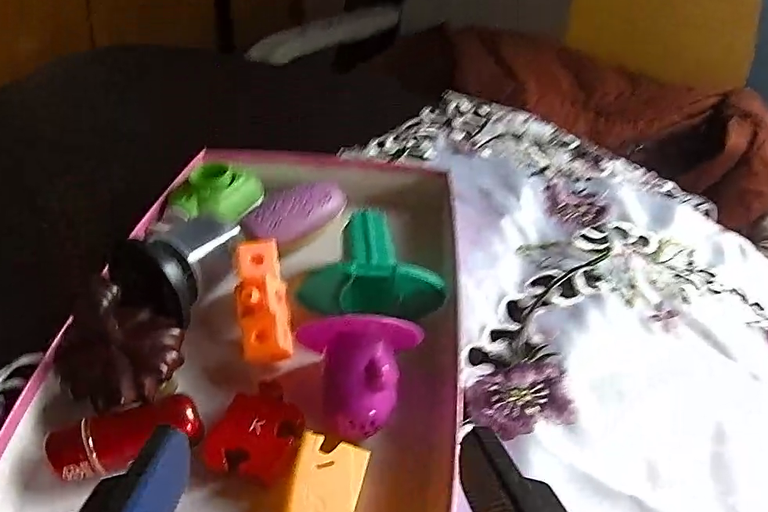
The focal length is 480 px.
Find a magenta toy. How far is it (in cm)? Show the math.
Location: (358, 347)
Edges: (353, 314), (388, 417)
Apparent size = √((388 − 353)² + (417 − 314)²) = 109 px
True size ≈ 4.6 cm
Distance = focal length × true size / apparent size = 480 × 4.6 / 109 = 20.3 cm
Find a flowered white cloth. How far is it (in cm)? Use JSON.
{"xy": [688, 397], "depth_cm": 22.9}
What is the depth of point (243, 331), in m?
0.230
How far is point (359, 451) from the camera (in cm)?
17.8
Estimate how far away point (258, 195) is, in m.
0.319
